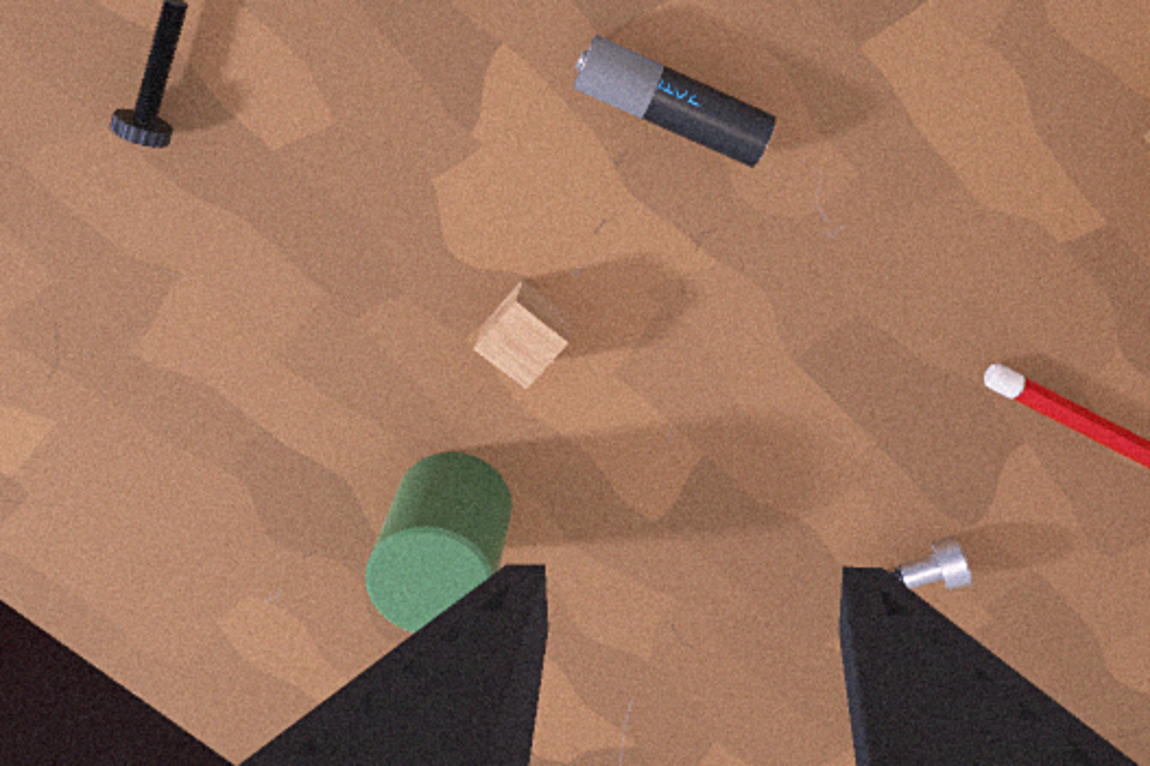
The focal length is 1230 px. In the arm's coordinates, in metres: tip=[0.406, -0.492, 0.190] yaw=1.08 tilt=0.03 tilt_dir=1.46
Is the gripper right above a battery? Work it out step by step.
Battery: pixel (673, 101)
Going straight down, the gripper lands at: (673, 133)
Gap right in the picture ≈ 0.000 m
Gap up in the picture ≈ 0.011 m
Picture right, in the arm's axes = (cos(yaw), sin(yaw)) = (cos(1.08), sin(1.08)) = (0.471, 0.882)
Picture up, in the arm's axes = (-sin(yaw), cos(yaw)) = (-0.882, 0.471)
Move = gap right × picture right + gap up × picture up = 0.000 × (0.471, 0.882) + 0.011 × (-0.882, 0.471) = (-0.010, 0.005) m
New position = tip + move = (0.406, -0.492) + (-0.010, 0.005) = (0.396, -0.487) m
Length of the move = √((-0.010)² + 0.005²) = 0.011 m
Lined up (within 0.02 m)? 0.011 < 0.02, so yes
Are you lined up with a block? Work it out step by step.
Block: pixel (524, 334)
Going straight down, the gripper lands at: (673, 133)
Gap right in the picture ≈ -0.039 m
Gap up in the picture ≈ -0.049 m
Picture right, in the arm's axes = (cos(yaw), sin(yaw)) = (cos(1.08), sin(1.08)) = (0.471, 0.882)
Picture up, in the arm's axes = (-sin(yaw), cos(yaw)) = (-0.882, 0.471)
Move = gap right × picture right + gap up × picture up = -0.039 × (0.471, 0.882) + (-0.049) × (-0.882, 0.471) = (0.025, -0.057) m
New position = tip + move = (0.406, -0.492) + (0.025, -0.057) = (0.431, -0.549) m
Length of the move = √(0.025² + (-0.057)²) = 0.062 m
Lined up (within 0.02 m)? 0.062 ≥ 0.02, so no
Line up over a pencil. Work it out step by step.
Pencil: pixel (1118, 439)
Going straight down, the gripper lands at: (673, 133)
Gap right in the picture ≈ 0.126 m
Gap up in the picture ≈ -0.086 m
Picture right, in the arm's axes = (cos(yaw), sin(yaw)) = (cos(1.08), sin(1.08)) = (0.471, 0.882)
Picture up, in the arm's axes = (-sin(yaw), cos(yaw)) = (-0.882, 0.471)
Move = gap right × picture right + gap up × picture up = 0.126 × (0.471, 0.882) + (-0.086) × (-0.882, 0.471) = (0.135, 0.071) m
New position = tip + move = (0.406, -0.492) + (0.135, 0.071) = (0.541, -0.421) m
Length of the move = √(0.135² + 0.071²) = 0.153 m
Lined up before the move (within 0.02 m)? 0.153 ≥ 0.02, so no
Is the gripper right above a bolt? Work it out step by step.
Bolt: pixel (153, 81)
Going straight down, the gripper lands at: (673, 133)
Gap right in the picture ≈ -0.130 m
Gap up in the picture ≈ 0.016 m
Picture right, in the arm's axes = (cos(yaw), sin(yaw)) = (cos(1.08), sin(1.08)) = (0.471, 0.882)
Picture up, in the arm's axes = (-sin(yaw), cos(yaw)) = (-0.882, 0.471)
Move = gap right × picture right + gap up × picture up = -0.130 × (0.471, 0.882) + 0.016 × (-0.882, 0.471) = (-0.075, -0.107) m
New position = tip + move = (0.406, -0.492) + (-0.075, -0.107) = (0.331, -0.599) m
Length of the move = √((-0.075)² + (-0.107)²) = 0.131 m
Lined up (within 0.02 m)? 0.131 ≥ 0.02, so no
